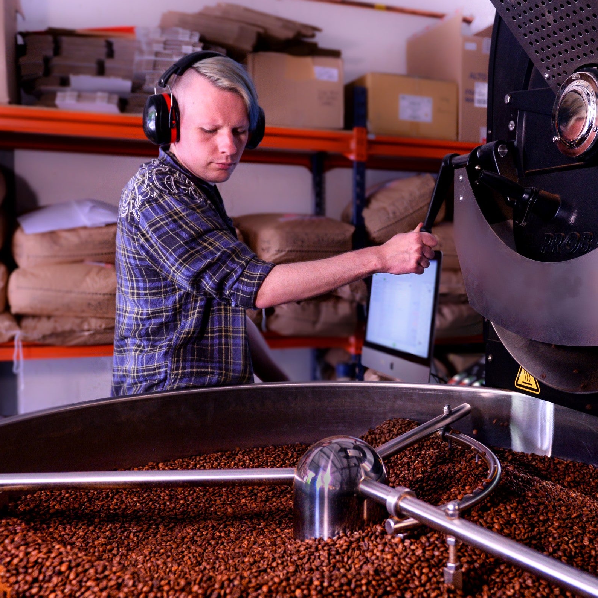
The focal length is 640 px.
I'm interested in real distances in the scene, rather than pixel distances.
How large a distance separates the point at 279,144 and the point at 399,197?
0.48m

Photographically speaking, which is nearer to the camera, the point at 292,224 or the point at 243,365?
the point at 243,365

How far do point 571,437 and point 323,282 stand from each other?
0.45 meters

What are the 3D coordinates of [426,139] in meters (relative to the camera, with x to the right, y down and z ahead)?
(0.48, -0.61, 2.43)

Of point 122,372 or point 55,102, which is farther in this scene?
point 55,102

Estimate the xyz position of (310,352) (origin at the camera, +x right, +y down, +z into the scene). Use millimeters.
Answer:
(52, 230, 2747)

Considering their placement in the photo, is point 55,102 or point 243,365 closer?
point 243,365

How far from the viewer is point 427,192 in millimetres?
2320

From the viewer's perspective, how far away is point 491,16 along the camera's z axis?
2.71m

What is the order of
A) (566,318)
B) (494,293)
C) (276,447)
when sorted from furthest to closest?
(276,447) > (494,293) > (566,318)

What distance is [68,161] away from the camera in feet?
7.94

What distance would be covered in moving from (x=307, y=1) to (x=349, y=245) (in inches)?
43.4

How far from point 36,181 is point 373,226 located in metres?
1.25

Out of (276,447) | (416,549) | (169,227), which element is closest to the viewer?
(416,549)

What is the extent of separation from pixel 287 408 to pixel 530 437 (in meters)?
0.33

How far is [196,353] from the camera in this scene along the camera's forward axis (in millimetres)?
1281

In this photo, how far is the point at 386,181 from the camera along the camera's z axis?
252 centimetres

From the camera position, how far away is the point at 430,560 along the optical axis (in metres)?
0.49

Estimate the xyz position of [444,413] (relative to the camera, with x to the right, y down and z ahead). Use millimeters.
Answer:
(177, 140, 771)

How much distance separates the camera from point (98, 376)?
97.2 inches

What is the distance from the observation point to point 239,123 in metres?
1.19

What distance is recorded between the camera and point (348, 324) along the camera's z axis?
2.38 metres

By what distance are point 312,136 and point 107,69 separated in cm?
70
